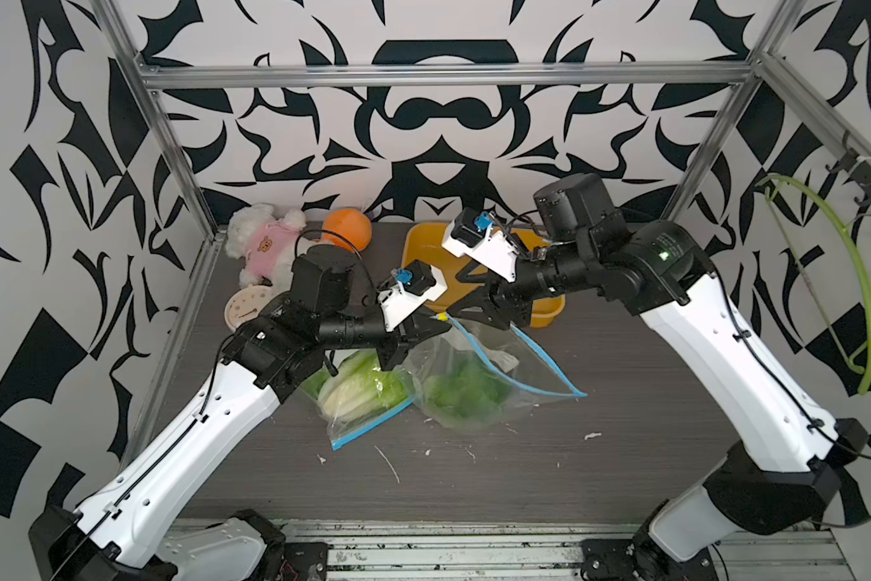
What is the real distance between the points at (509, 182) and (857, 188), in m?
0.639
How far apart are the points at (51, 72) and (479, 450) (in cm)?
93.0
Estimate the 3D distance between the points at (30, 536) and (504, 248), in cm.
49.7
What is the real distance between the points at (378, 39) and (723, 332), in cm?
78.5
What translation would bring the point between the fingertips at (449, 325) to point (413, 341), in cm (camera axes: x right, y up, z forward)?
-4.8, -1.1, -8.1
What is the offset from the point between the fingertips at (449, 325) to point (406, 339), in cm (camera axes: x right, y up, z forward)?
-5.7, -0.7, -8.5
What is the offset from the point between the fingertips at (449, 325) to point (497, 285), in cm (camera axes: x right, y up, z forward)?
4.8, 5.7, -10.5
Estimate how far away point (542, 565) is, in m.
0.766
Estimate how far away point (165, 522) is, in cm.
41.9
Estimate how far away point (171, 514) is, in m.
0.421
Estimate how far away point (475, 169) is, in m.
1.158
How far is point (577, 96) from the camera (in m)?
1.017
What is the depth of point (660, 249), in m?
0.438
